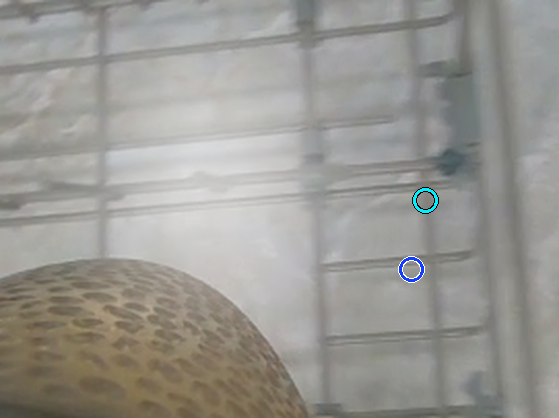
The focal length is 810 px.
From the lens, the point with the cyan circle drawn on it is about 34.9 centimeters away.
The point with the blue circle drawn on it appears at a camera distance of 34.4 centimeters.
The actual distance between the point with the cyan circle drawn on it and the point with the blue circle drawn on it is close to 3.1 centimeters.
